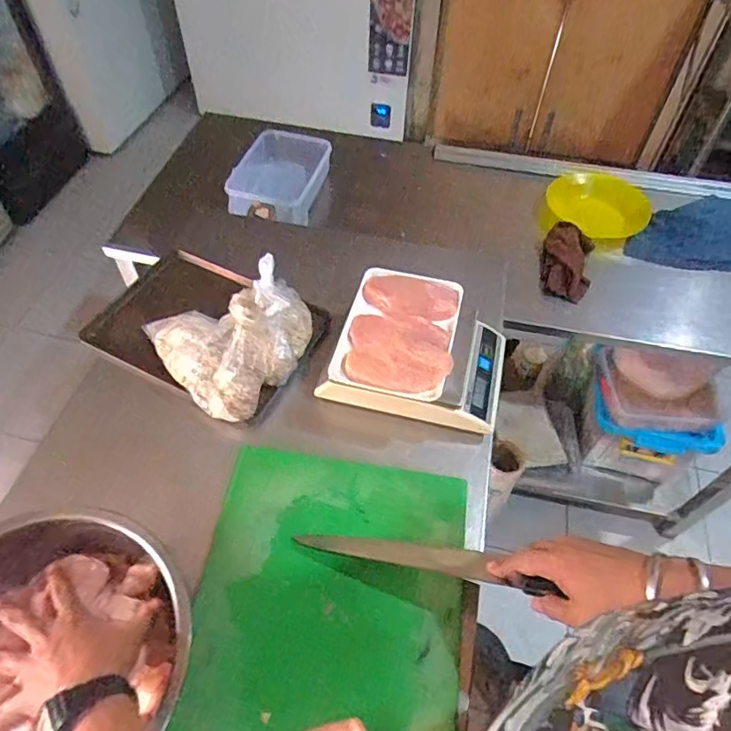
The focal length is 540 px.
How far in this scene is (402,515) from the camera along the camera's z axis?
658 millimetres

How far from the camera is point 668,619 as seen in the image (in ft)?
1.130

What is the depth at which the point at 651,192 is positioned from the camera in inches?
47.77

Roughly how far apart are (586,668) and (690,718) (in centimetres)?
8.9

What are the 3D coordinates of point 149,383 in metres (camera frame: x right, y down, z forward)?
(-0.311, 0.026, 0.776)

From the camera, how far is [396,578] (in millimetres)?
609

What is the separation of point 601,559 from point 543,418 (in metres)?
1.102

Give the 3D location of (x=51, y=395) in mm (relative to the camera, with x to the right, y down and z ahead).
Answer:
(-1204, 113, 2066)

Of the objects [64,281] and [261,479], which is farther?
[64,281]

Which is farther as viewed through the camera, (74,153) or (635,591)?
(74,153)

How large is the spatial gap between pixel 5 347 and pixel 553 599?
2.144m

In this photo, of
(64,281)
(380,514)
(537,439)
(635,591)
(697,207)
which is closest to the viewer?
(635,591)

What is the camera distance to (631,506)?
4.705 ft

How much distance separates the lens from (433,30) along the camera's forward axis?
216.9 centimetres

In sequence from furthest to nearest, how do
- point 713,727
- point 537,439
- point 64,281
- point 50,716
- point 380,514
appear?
1. point 64,281
2. point 537,439
3. point 380,514
4. point 50,716
5. point 713,727

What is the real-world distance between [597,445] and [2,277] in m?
2.117

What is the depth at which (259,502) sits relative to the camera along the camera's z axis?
26.22 inches

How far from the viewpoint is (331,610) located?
0.595 m

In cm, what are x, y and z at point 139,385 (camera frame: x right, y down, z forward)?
(-32.5, 2.8, 77.2)

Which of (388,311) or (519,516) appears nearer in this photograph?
(388,311)

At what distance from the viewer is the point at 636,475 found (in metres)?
1.450

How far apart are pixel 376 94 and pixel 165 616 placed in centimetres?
258.0

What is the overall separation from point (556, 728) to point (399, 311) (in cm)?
52.8
